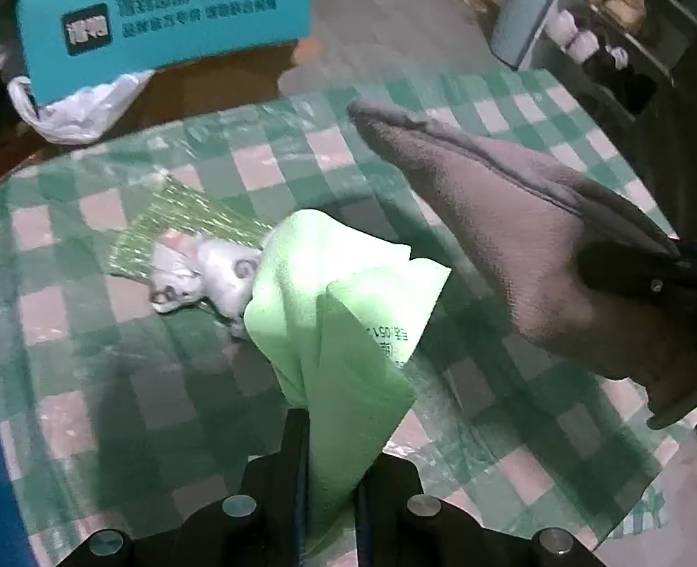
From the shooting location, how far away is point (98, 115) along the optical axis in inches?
15.35

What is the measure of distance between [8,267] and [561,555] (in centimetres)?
30.8

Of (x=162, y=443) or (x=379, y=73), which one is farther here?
(x=379, y=73)

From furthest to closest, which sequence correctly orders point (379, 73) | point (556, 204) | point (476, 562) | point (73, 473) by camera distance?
point (379, 73) > point (73, 473) > point (556, 204) > point (476, 562)

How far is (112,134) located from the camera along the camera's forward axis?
463mm

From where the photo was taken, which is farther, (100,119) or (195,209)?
(100,119)

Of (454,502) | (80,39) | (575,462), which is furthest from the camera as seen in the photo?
(80,39)

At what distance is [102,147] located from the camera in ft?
0.885

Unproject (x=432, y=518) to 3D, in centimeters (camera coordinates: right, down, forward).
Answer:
(1.6, 4.3, 7.1)

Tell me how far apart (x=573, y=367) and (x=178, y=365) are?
27.0cm

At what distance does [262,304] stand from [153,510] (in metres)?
0.139

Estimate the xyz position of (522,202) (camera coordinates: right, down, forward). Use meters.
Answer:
(0.067, -0.032, 0.157)

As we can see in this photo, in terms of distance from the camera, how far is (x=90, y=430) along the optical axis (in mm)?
192

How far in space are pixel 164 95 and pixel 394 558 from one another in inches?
21.11

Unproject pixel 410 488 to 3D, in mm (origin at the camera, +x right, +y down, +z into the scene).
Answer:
(13, 43, 83)

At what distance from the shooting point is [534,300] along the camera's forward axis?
0.530 ft

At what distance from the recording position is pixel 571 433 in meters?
0.255

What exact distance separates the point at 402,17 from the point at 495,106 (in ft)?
3.459

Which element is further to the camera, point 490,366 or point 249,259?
point 490,366

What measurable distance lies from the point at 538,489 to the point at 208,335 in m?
0.224

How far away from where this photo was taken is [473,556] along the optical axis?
2.39 inches

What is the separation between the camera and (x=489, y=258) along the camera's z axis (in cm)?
16.6

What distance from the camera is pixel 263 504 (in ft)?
0.252
